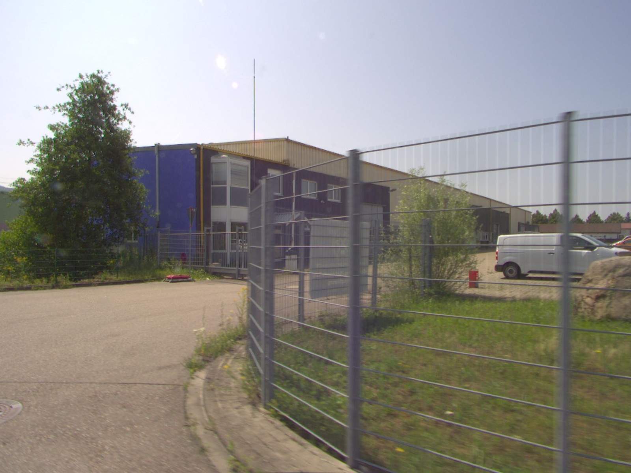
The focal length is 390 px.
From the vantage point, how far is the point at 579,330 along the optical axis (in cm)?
671

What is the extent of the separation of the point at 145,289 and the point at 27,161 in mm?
10398

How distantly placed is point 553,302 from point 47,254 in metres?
20.7

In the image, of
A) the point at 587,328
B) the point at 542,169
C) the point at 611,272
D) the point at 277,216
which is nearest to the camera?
the point at 542,169

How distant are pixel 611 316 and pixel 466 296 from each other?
379 centimetres

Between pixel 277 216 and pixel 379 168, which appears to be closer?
pixel 277 216

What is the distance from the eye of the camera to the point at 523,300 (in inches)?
420

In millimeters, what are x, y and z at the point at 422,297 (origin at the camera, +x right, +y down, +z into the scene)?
(2902, 1606, 10701)

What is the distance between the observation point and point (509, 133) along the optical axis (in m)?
2.13

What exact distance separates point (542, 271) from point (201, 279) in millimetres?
14341

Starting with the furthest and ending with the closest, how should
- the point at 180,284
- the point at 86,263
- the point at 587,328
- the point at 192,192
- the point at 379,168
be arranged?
the point at 379,168, the point at 192,192, the point at 86,263, the point at 180,284, the point at 587,328

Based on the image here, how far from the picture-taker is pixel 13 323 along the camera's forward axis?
281 inches

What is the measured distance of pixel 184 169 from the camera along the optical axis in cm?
2147

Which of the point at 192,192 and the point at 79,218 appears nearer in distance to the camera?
the point at 79,218

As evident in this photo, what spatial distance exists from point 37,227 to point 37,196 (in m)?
1.60

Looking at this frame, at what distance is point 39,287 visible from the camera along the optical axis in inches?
502

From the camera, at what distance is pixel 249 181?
22.7 metres

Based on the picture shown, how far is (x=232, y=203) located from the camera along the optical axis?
71.1 feet

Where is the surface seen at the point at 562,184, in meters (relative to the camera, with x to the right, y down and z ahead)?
(1.19, -0.24, 1.94)

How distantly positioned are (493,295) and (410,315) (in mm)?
5090

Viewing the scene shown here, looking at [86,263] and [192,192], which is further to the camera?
[192,192]

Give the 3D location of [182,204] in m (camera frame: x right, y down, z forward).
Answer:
(-7.58, -1.75, 21.61)

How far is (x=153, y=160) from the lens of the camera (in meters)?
23.5
